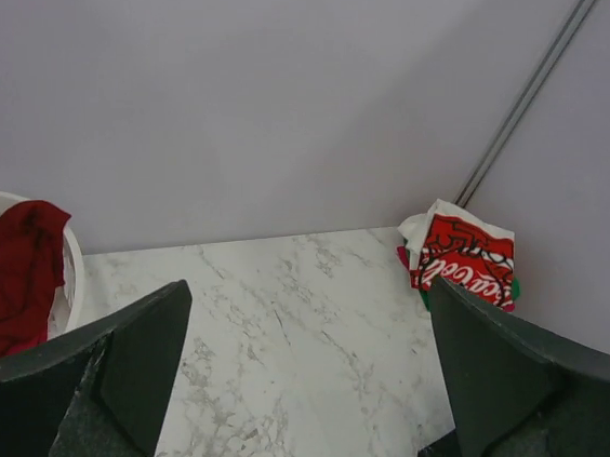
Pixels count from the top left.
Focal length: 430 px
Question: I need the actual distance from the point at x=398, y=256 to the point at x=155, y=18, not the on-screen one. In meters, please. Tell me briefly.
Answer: Roughly 0.703 m in a straight line.

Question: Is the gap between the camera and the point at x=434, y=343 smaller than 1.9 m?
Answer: Yes

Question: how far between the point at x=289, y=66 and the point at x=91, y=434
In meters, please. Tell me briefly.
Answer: approx 0.680 m

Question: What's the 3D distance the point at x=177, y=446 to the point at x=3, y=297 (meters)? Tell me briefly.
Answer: Straight line: 0.338 m.

